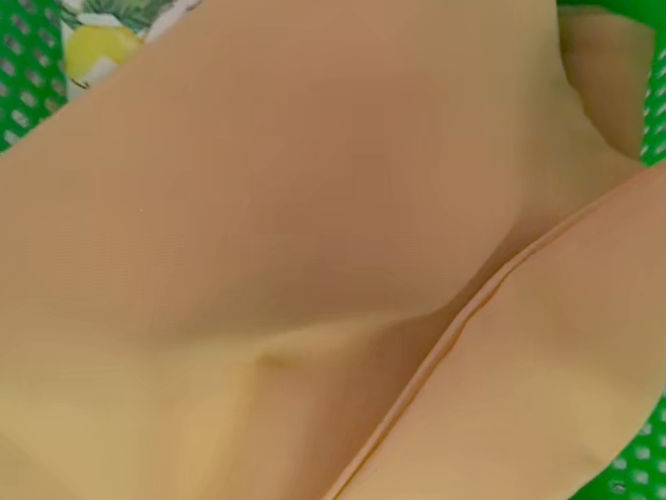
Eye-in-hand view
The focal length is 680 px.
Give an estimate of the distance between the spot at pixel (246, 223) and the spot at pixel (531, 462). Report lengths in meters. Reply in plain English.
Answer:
Around 0.095 meters, point to point.
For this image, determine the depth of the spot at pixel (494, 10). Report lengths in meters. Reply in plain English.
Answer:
It's roughly 0.208 meters from the lens.
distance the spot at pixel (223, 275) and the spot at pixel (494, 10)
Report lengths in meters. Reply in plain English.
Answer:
I get 0.111 meters.
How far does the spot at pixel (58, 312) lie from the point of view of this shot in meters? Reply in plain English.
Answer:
0.180 meters from the camera.
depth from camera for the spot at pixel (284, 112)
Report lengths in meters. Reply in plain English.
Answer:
The spot at pixel (284, 112) sits about 0.197 meters away.
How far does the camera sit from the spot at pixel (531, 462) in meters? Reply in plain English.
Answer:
The depth is 0.166 meters.
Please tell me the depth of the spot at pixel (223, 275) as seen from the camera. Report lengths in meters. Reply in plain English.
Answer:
Its depth is about 0.183 meters.
